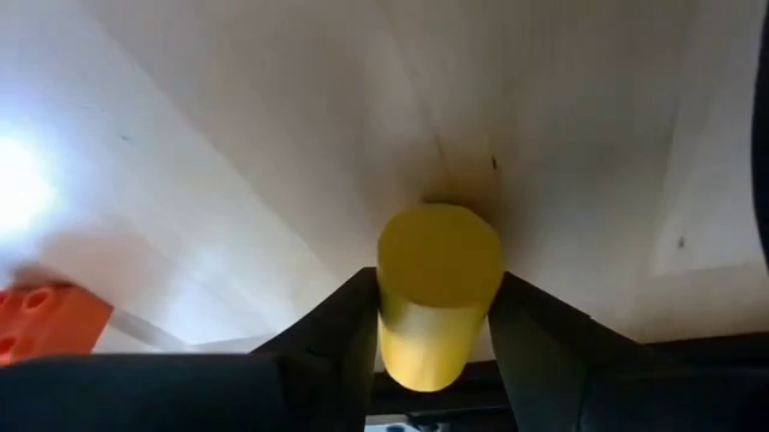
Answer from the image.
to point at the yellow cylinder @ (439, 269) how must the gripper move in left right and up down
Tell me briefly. Roughly 0.1 centimetres to the right and 1.5 centimetres up.
